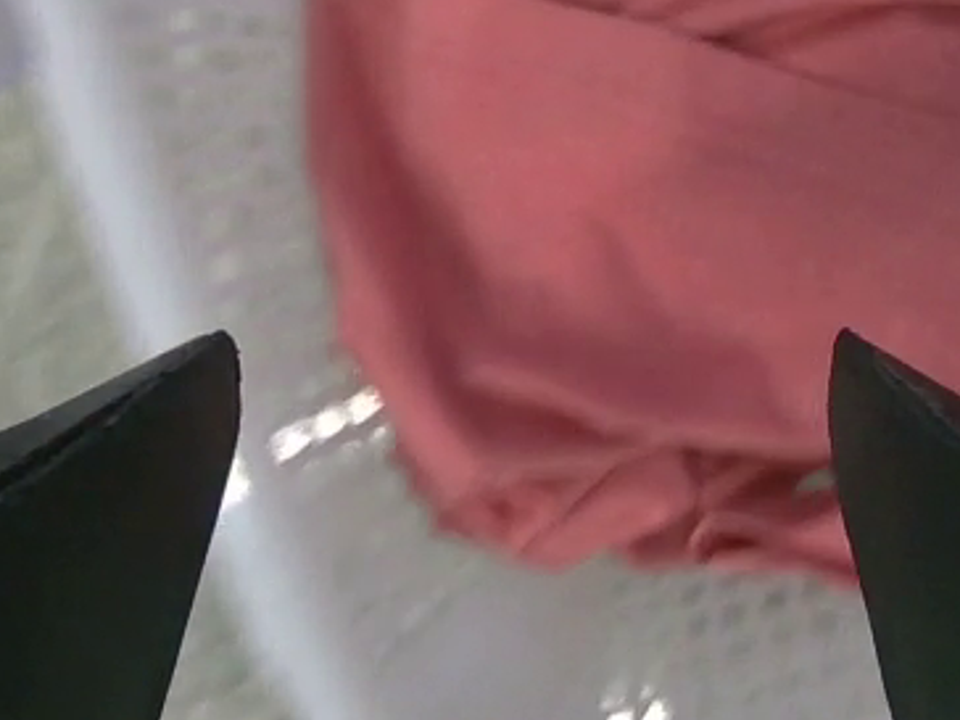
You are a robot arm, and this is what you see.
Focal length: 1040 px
Question: to reach the cloth near (750, 77) do the jaws go right? Answer yes or no.
Answer: yes

Question: how far ahead along the gripper direction is the cloth near (750, 77)
Round it.
Answer: 10 centimetres

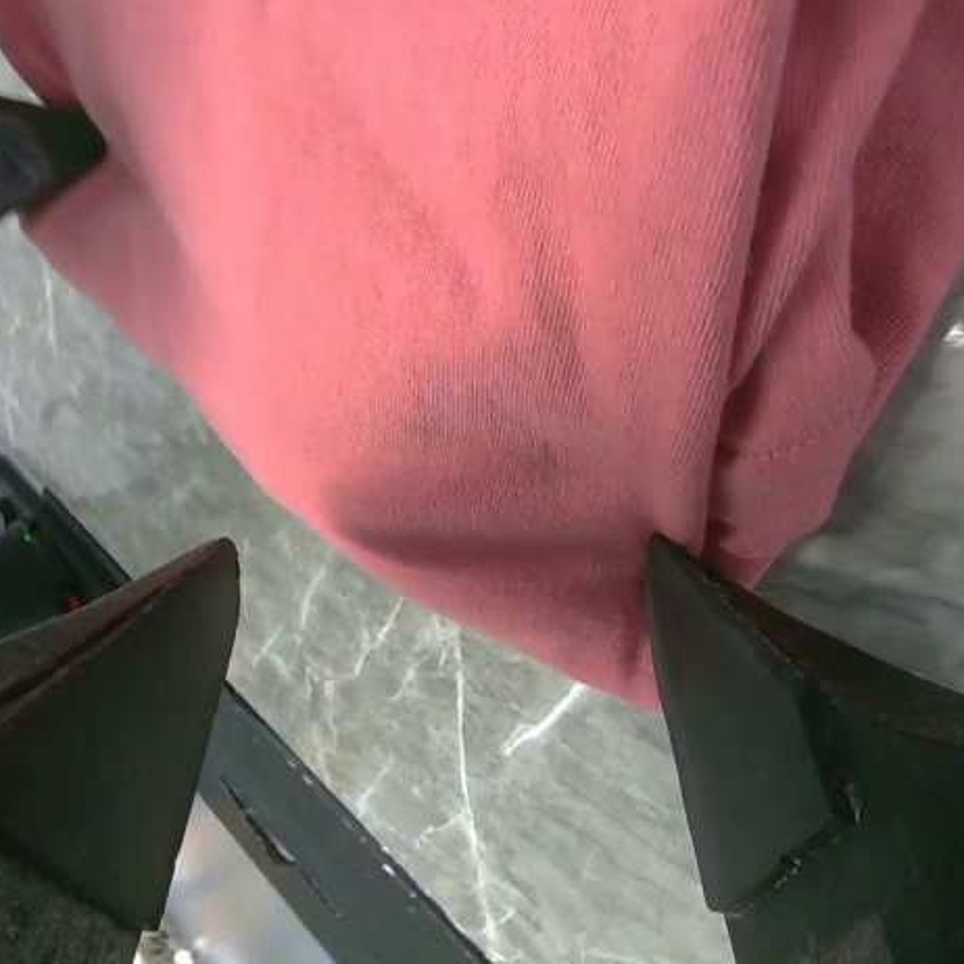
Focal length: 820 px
Question: to reach the cloth near (539, 266) do the jaws go right? Answer yes or no.
Answer: yes

Question: how far ahead along the gripper direction is the cloth near (539, 266)
Round it.
Answer: 2 centimetres

